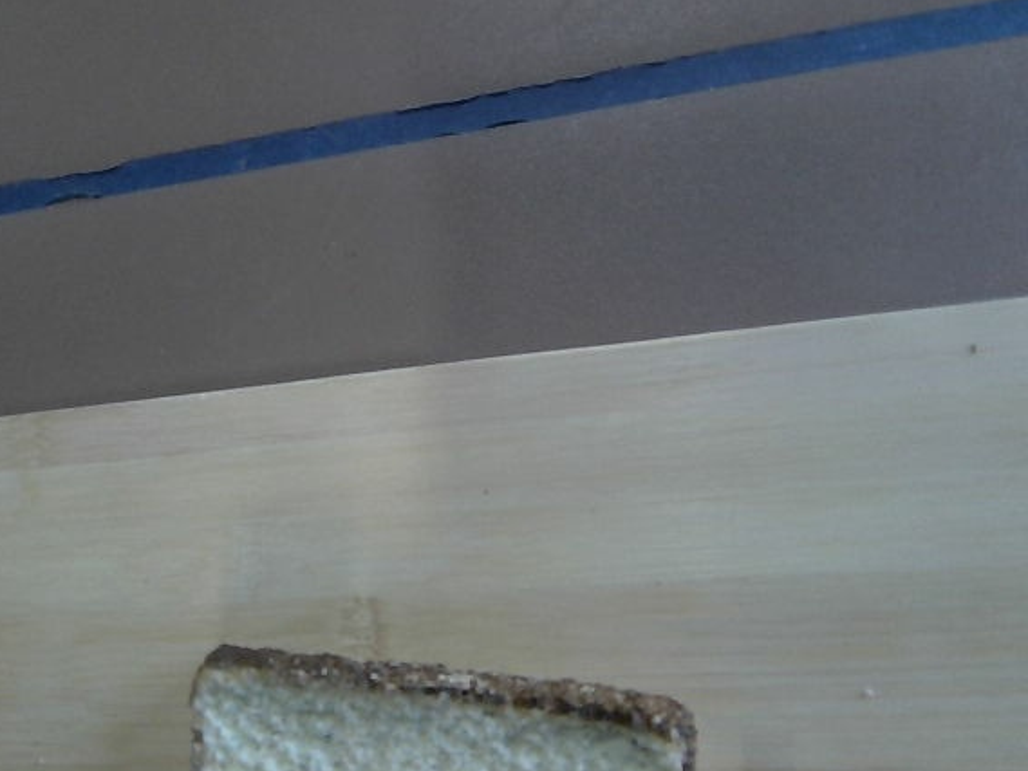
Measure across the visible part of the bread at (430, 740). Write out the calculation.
True span ≈ 11.0 cm
Edges: (194, 740), (694, 740)
Span in the image = 694 − 194 = 500 px
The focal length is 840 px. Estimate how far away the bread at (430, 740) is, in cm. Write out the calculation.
Distance = focal length × true span ÷ span in the image = 840 × 11.0 ÷ 500 = 18.5 cm
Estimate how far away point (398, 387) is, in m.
0.209
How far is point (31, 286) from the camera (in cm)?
25.4
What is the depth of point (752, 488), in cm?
18.3
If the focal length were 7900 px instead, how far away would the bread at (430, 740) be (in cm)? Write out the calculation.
Distance = focal length × true span ÷ span in the image = 7900 × 11.0 ÷ 500 = 173.8 cm
